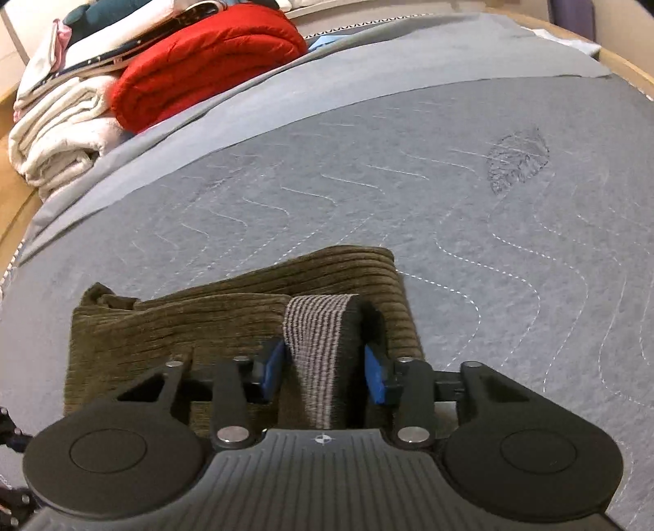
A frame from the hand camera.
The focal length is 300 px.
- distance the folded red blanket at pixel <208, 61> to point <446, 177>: 70.6 cm.
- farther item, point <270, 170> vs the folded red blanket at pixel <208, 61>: The folded red blanket at pixel <208, 61>.
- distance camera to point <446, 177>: 23.1 cm.
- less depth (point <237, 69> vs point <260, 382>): Point <260, 382>.
